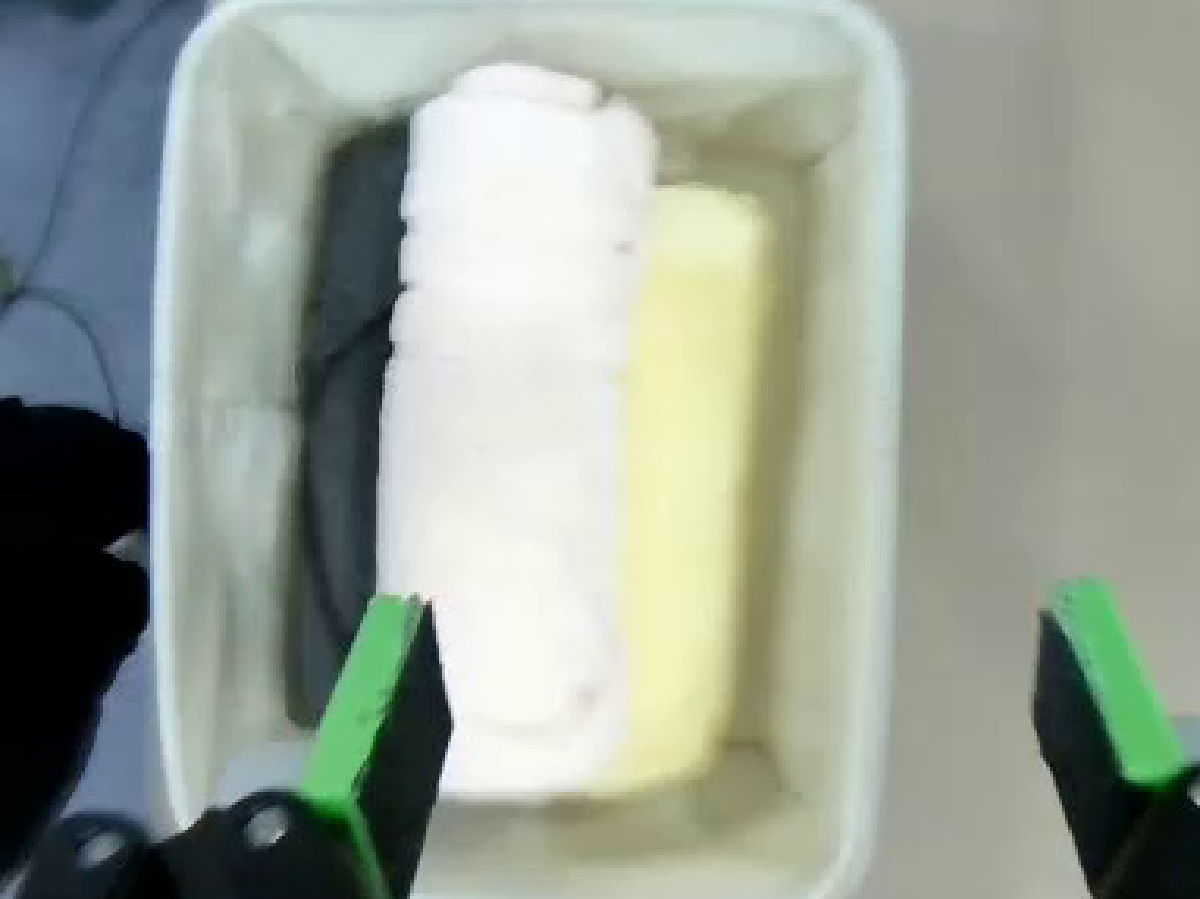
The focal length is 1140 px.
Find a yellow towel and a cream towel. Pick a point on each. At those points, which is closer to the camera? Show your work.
Yellow towel: at (693, 446), depth ≈ 37.2 cm
Cream towel: at (515, 421), depth ≈ 31.3 cm
Comparison: 31.3 < 37.2
Answer: cream towel
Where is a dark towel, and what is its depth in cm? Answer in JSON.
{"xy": [343, 386], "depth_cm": 36.1}
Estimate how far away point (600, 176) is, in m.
0.334
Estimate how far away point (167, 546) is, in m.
0.312
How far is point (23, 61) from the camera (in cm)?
129.2
